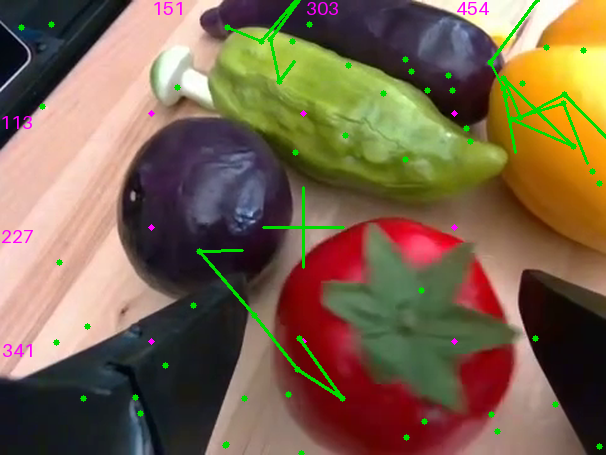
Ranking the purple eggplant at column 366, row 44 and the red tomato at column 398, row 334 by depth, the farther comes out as the purple eggplant.
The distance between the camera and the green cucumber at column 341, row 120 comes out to 145 mm.
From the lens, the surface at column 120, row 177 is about 210 mm away.
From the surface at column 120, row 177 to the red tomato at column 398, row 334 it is 171 mm.
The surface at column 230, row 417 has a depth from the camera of 153 mm.
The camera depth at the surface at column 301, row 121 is 155 mm.
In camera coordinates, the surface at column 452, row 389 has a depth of 84 mm.
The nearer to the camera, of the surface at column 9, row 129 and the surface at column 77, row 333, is the surface at column 77, row 333.
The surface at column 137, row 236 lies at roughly 131 mm from the camera.
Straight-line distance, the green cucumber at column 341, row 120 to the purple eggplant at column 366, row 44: 49 mm.
